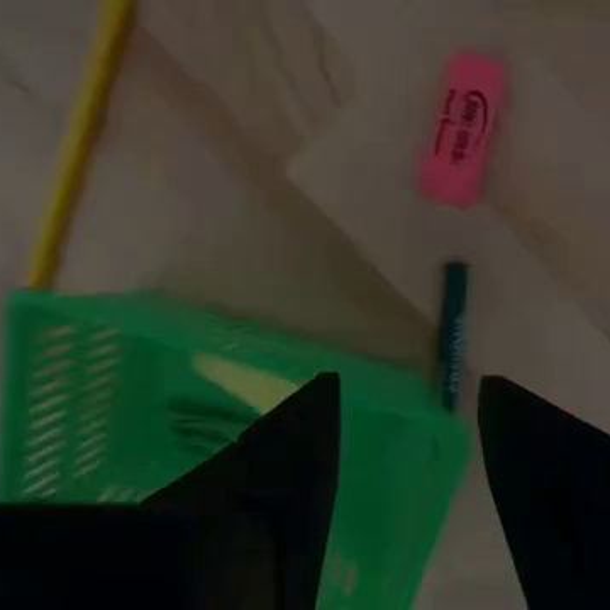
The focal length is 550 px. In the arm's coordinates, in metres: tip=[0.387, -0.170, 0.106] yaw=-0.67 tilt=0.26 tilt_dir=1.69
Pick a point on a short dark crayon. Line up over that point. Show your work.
Short dark crayon: pixel (453, 331)
Spot straight below the gripper: (449, 312)
Error right in the picture ≈ 0.002 m
Error up in the picture ≈ -0.007 m
Picture right, in the arm's axes = (cos(yaw), sin(yaw)) = (cos(-0.67), sin(-0.67)) = (0.784, -0.621)
Picture up, in the arm's axes = (-sin(yaw), cos(yaw)) = (0.621, 0.784)
Move = error right × picture right + error up × picture up = 0.002 × (0.784, -0.621) + (-0.007) × (0.621, 0.784) = (-0.003, -0.007) m
New position = tip + move = (0.387, -0.170) + (-0.003, -0.007) = (0.384, -0.177) m
Length of the move = √((-0.003)² + (-0.007)²) = 0.008 m
Lined up before the move (within 0.02 m)? 0.008 < 0.02, so yes
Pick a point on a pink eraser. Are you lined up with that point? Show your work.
Pink eraser: pixel (465, 127)
Spot straight below the gripper: (449, 312)
Error right in the picture ≈ 0.004 m
Error up in the picture ≈ 0.069 m
Picture right, in the arm's axes = (cos(yaw), sin(yaw)) = (cos(-0.67), sin(-0.67)) = (0.784, -0.621)
Picture up, in the arm's axes = (-sin(yaw), cos(yaw)) = (0.621, 0.784)
Move = error right × picture right + error up × picture up = 0.004 × (0.784, -0.621) + 0.069 × (0.621, 0.784) = (0.046, 0.052) m
New position = tip + move = (0.387, -0.170) + (0.046, 0.052) = (0.433, -0.118) m
Length of the move = √(0.046² + 0.052²) = 0.069 m
Lined up (within 0.02 m)? 0.069 ≥ 0.02, so no
